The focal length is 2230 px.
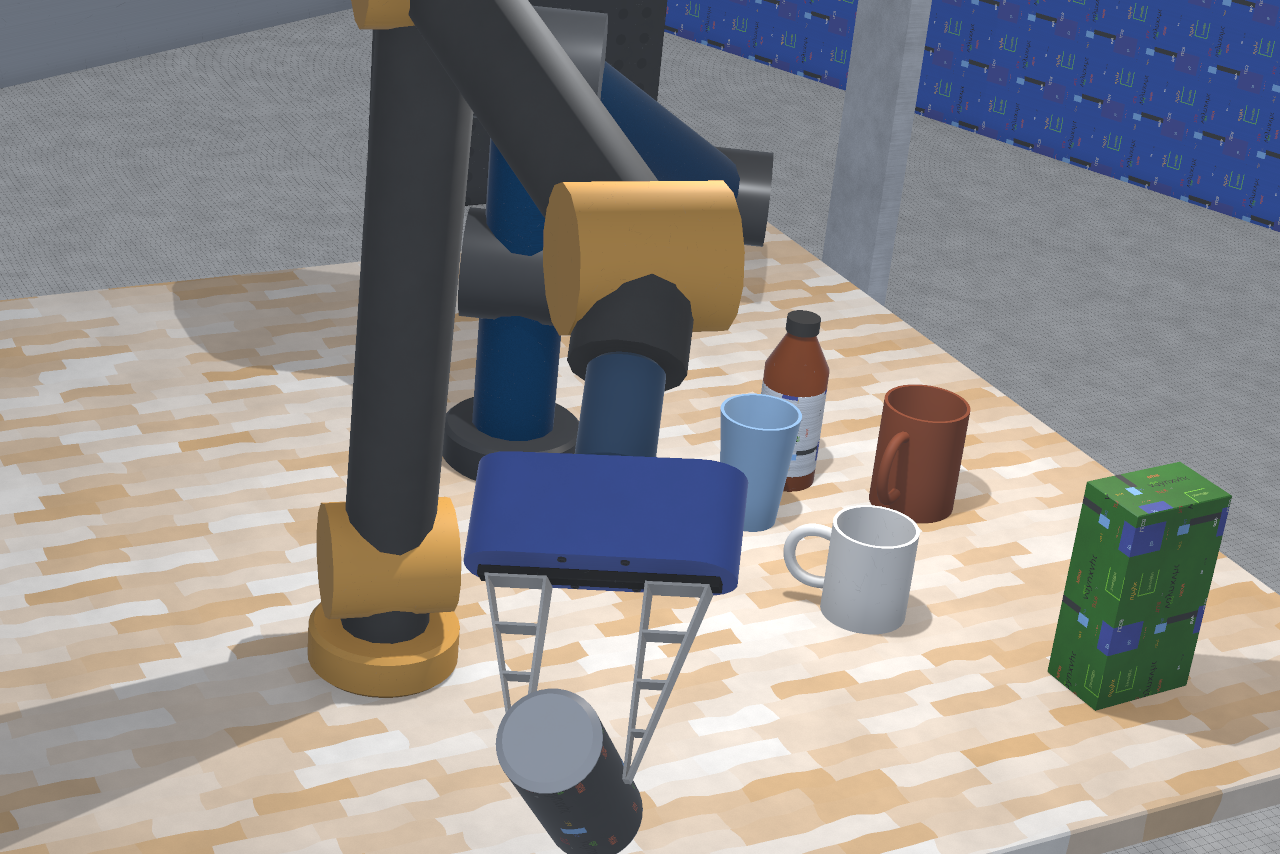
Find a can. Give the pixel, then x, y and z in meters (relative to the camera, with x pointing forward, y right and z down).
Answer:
(569,772), at (1.073, -0.034, 0.166)

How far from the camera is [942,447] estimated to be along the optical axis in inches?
76.81

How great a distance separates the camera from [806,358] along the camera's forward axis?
1963 mm

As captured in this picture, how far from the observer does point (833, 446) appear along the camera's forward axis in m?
2.103

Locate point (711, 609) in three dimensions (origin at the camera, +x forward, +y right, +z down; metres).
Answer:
(1.819, 0.058, 0.149)

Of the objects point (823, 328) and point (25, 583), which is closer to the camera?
point (25, 583)

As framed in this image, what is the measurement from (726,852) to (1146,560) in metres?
0.405

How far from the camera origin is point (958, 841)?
5.152 feet

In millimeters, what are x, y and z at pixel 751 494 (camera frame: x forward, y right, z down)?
(1919, 96, 58)

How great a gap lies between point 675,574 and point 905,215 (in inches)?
158.52

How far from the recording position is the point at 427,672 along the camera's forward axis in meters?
1.663

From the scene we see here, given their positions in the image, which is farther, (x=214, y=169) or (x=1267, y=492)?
(x=214, y=169)

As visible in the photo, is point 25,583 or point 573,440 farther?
point 573,440

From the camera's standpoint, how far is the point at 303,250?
461.1 centimetres

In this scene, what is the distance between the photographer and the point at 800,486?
2015 millimetres

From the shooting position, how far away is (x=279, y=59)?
5700mm

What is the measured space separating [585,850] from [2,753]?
57.1cm

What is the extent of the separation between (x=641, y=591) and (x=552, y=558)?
2.31 inches

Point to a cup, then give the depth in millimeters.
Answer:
(759, 450), 1895 millimeters
